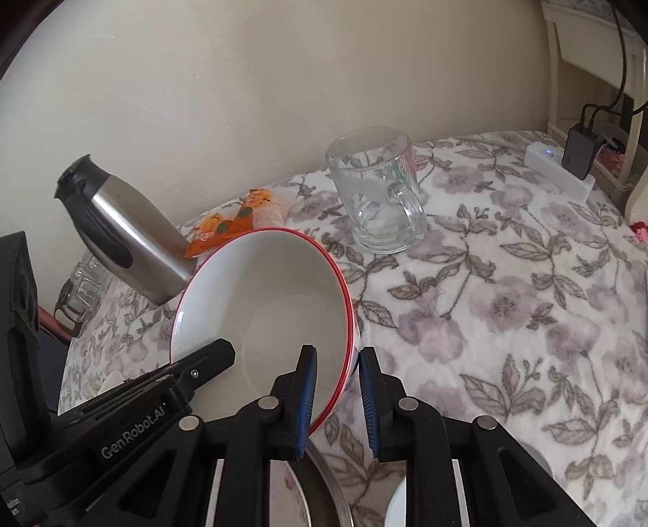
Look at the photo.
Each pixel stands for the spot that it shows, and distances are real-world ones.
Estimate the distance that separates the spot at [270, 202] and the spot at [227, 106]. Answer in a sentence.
The direct distance between the spot at [270, 202] and the spot at [227, 106] works out to 0.207 meters.

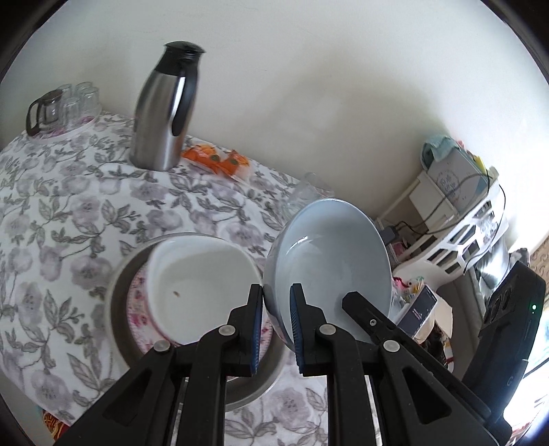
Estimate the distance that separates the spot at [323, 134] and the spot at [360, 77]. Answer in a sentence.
The direct distance between the spot at [323, 134] and the spot at [360, 77] works out to 0.216 meters.

